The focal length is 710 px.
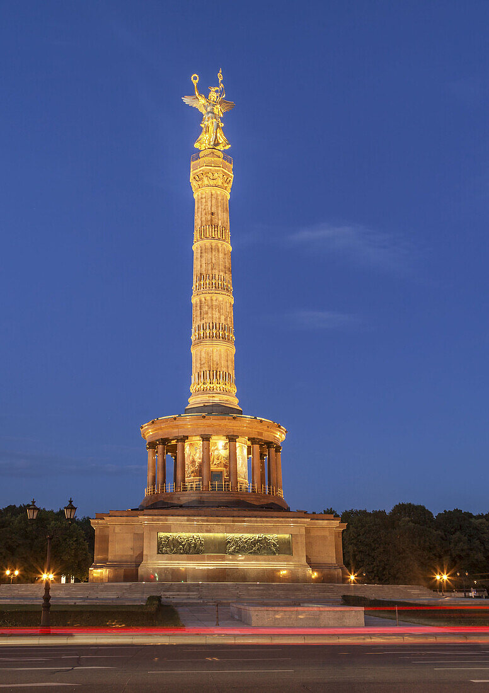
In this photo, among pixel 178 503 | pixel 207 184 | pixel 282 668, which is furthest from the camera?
pixel 207 184

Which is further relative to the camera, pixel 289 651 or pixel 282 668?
pixel 289 651

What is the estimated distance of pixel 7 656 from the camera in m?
15.0

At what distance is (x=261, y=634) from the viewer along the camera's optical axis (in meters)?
19.1

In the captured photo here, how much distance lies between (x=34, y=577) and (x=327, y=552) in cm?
3260

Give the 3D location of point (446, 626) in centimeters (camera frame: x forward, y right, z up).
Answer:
(2297, 655, -908)

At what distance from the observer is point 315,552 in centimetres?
4359

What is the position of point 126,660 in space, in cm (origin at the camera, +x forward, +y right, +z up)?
(1432, -237, -635)

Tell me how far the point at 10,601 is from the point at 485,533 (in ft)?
182

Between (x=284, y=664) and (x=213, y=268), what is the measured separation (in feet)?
136

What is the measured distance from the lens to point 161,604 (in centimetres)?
2820

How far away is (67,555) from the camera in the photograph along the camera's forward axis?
6550 cm

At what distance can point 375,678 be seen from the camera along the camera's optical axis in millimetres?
12000

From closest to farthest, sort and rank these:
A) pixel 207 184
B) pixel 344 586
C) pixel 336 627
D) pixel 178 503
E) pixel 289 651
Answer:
pixel 289 651, pixel 336 627, pixel 344 586, pixel 178 503, pixel 207 184

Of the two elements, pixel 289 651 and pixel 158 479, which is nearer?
pixel 289 651

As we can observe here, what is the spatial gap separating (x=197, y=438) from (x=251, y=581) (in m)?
11.0

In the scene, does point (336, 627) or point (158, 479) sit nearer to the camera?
point (336, 627)

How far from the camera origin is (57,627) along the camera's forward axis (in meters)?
21.4

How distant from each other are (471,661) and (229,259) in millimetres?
42948

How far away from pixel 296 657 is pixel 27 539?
52.2 meters

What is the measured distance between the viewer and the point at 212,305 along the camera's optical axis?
52.5 metres

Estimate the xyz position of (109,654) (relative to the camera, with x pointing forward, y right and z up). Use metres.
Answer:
(15.38, -2.92, -6.69)

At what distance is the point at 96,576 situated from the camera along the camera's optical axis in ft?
134
